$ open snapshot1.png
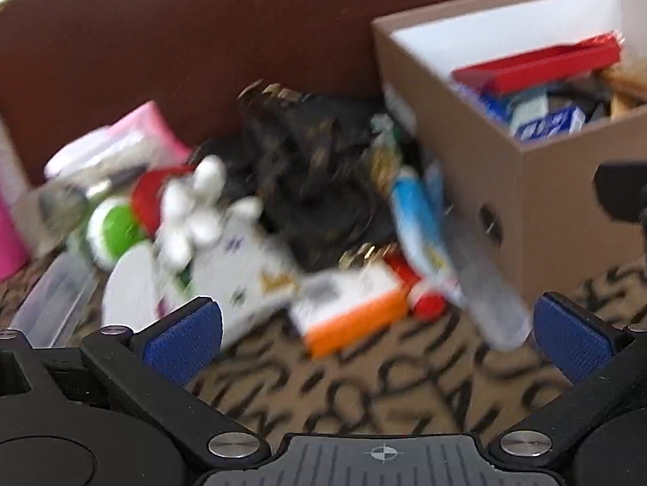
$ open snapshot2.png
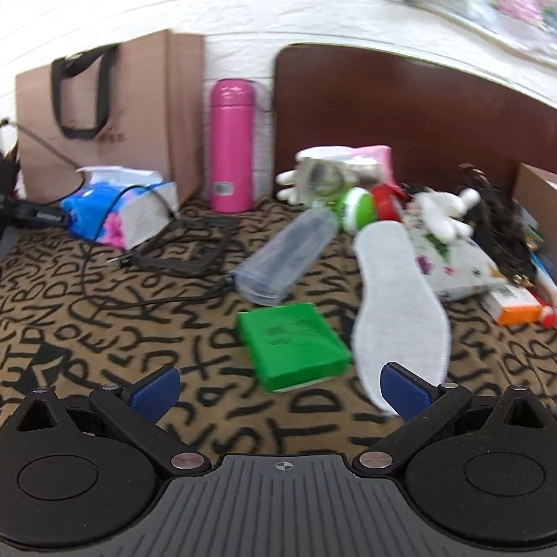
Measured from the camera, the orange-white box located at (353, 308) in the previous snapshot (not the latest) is 29 centimeters away.
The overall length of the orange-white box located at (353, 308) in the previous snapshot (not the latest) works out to 7 centimeters.
